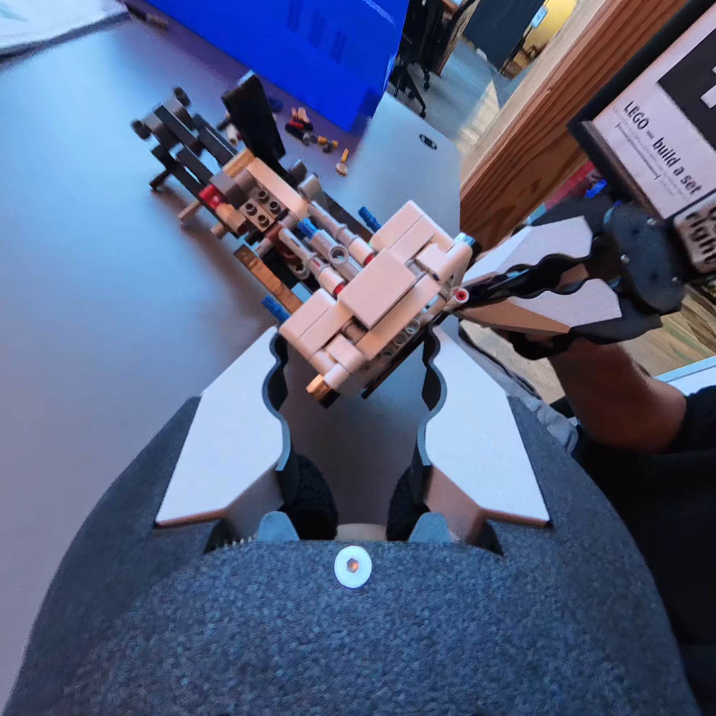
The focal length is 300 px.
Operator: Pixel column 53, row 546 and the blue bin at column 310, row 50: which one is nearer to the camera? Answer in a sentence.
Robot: Weighing pixel column 53, row 546 against the blue bin at column 310, row 50 for camera distance, the nearer is pixel column 53, row 546.
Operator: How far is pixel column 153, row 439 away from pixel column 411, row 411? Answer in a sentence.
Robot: A straight line from pixel column 153, row 439 to pixel column 411, row 411 would be 15.5 cm long.
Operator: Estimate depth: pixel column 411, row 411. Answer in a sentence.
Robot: The depth of pixel column 411, row 411 is 20.3 cm.
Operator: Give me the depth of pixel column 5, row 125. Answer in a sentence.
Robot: In this image, the depth of pixel column 5, row 125 is roughly 16.9 cm.
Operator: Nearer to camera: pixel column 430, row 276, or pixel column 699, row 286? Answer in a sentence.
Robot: Between pixel column 430, row 276 and pixel column 699, row 286, the lens is nearest to pixel column 430, row 276.
